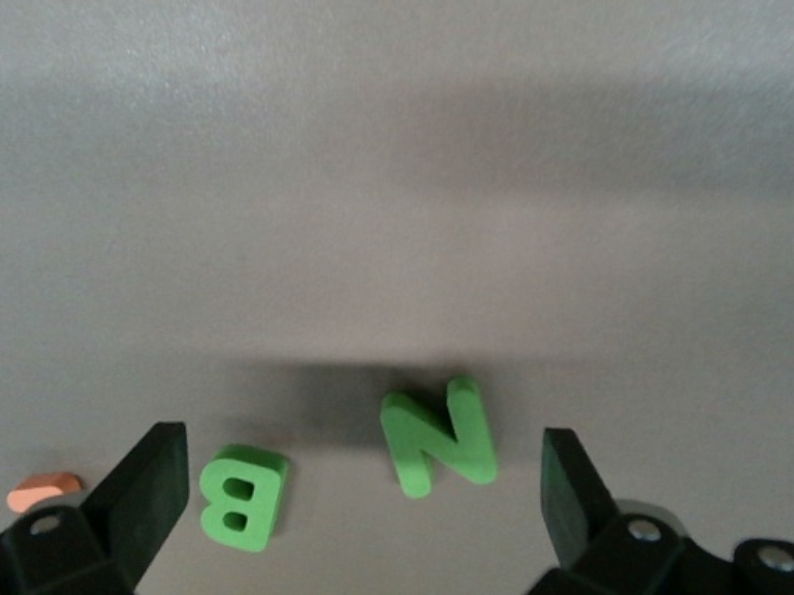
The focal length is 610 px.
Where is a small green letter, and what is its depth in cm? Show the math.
Location: (418, 435)
Opposite edges: (389, 450), (487, 426)
Apparent size = sqrt((487 - 389)**2 + (450 - 426)**2) = 101 px
Actual size ~ 3.0 cm
Depth = focal length * actual size / apparent size = 610 * 3.0 / 101 = 18.1 cm
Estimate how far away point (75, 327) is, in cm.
18.7
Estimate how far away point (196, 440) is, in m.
0.193
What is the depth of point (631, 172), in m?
0.166
